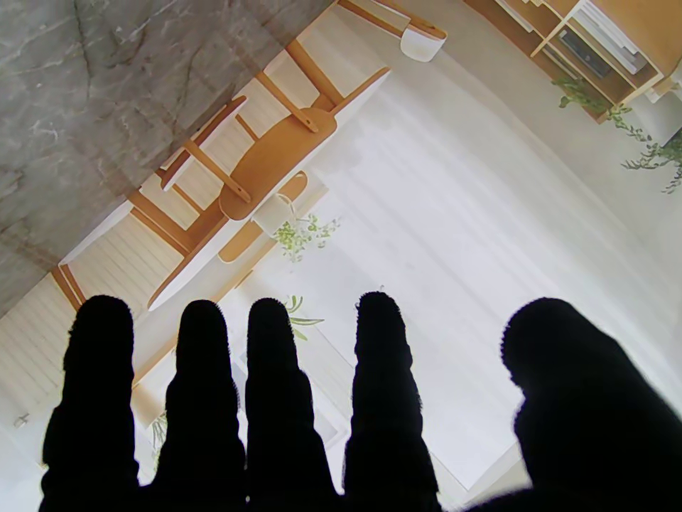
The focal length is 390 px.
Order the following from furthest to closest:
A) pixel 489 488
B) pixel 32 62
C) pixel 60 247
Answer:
pixel 489 488
pixel 60 247
pixel 32 62

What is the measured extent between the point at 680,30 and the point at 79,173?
736mm

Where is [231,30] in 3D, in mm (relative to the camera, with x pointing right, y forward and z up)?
(-96, 333, 198)

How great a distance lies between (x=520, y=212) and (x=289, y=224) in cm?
27.2

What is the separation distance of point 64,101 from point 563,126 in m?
0.517

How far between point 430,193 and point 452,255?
0.256 ft

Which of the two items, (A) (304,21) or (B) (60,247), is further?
(A) (304,21)

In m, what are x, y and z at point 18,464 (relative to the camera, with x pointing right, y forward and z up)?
(-0.393, 0.426, -0.254)

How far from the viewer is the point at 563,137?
0.493 m

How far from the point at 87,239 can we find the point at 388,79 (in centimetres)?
42.4

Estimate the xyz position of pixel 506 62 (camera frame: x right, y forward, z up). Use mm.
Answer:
(199, 497, 236)

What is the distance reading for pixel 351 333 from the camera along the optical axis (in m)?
0.457

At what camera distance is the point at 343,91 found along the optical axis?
19.00 inches

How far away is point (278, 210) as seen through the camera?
0.464 meters

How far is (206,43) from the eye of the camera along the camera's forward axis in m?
0.314

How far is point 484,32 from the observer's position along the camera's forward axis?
500 mm

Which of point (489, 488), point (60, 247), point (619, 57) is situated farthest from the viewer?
point (619, 57)

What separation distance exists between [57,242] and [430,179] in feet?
1.411

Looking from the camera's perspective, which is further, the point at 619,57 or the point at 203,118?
the point at 619,57

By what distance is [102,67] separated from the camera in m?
0.231

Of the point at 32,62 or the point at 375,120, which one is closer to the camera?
the point at 32,62

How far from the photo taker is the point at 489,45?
498 mm

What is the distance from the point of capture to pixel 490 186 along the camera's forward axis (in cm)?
48.0
